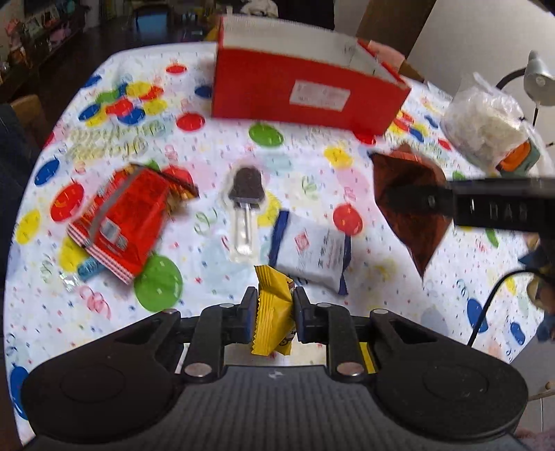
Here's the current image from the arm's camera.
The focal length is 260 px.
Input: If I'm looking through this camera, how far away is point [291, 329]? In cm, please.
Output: approx. 13.7 centimetres
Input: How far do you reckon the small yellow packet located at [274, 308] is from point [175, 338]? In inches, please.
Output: approx. 2.7 inches
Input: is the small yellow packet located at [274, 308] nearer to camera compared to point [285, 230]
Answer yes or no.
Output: yes
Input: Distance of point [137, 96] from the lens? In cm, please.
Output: approx. 32.7 centimetres
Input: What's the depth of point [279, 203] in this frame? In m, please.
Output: approx. 0.271 metres
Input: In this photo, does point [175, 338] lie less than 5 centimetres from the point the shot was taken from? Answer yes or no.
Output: no
